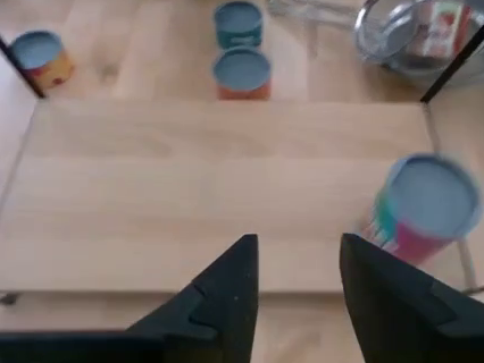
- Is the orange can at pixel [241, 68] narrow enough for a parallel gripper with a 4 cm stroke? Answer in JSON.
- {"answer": false}
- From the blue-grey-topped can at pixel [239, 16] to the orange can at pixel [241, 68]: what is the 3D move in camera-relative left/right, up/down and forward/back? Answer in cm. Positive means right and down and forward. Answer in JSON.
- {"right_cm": 0.9, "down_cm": 9.3, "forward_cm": -7.4}
